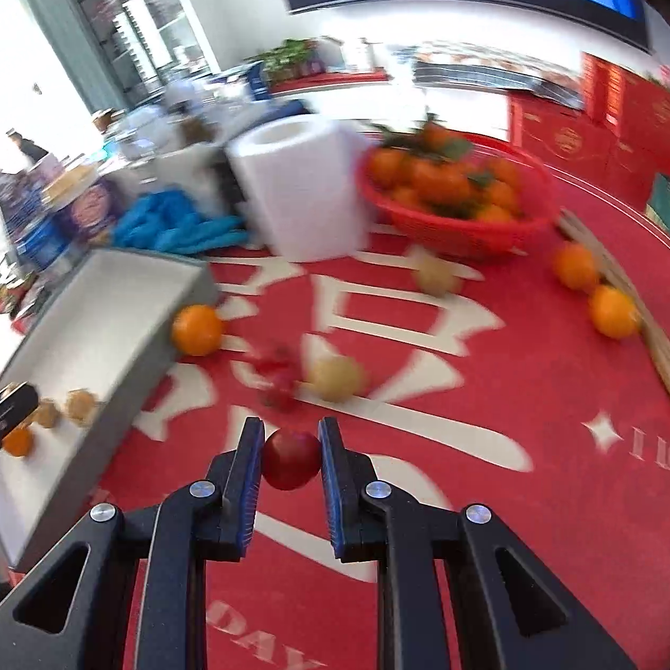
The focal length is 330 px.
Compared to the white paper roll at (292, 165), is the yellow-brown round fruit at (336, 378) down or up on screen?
down
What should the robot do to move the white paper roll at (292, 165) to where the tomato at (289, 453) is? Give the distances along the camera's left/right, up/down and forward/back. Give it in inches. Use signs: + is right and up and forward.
(-0.1, -5.9, -3.5)
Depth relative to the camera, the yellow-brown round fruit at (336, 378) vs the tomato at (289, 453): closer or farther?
farther
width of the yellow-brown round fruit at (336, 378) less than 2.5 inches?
Yes
